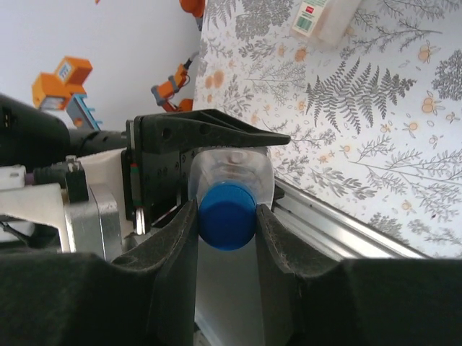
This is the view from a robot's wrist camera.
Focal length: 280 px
Query: Is the gap between the fingertips and the blue cap smaller than 25 mm?
[1] Yes
[2] No
Result: [1]
